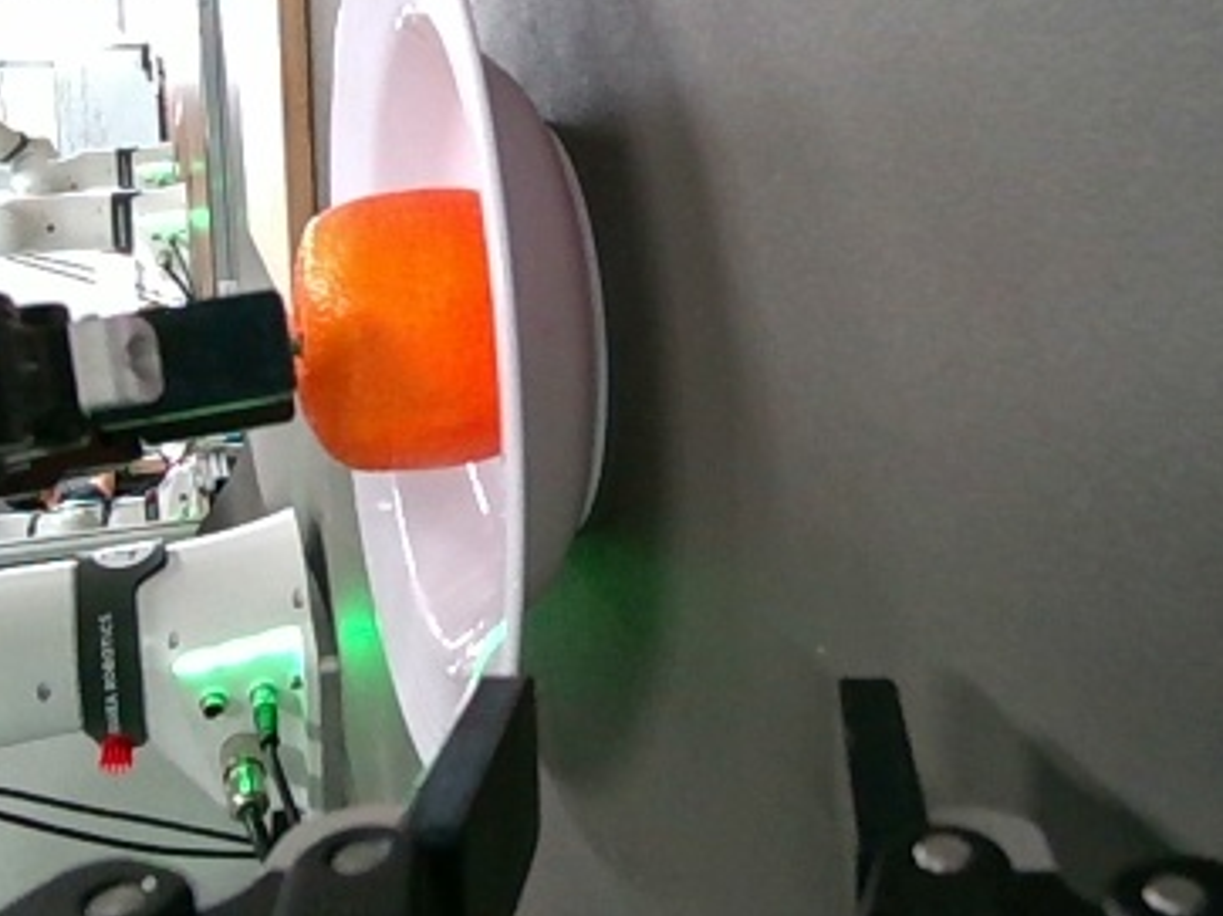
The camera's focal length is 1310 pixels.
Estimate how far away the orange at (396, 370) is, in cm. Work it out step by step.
True size ~ 5.9 cm
Endpoints: (383, 196), (404, 469)
Apparent size = sqrt((404 - 383)**2 + (469 - 196)**2) = 274 px
Distance = focal length * true size / apparent size = 1310 * 5.9 / 274 = 28.2 cm
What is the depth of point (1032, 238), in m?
0.148
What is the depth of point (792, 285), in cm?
20.2
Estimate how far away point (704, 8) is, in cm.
22.7
